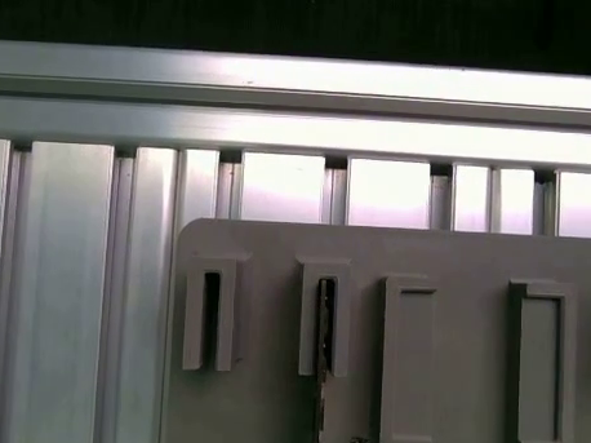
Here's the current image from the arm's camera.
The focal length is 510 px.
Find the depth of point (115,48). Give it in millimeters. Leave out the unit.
194

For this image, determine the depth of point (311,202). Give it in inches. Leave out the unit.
7.5

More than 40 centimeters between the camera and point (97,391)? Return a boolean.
False

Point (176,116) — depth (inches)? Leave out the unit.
7.6

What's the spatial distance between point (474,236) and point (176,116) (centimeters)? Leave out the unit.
11.8

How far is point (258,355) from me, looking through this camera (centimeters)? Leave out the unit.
17.9

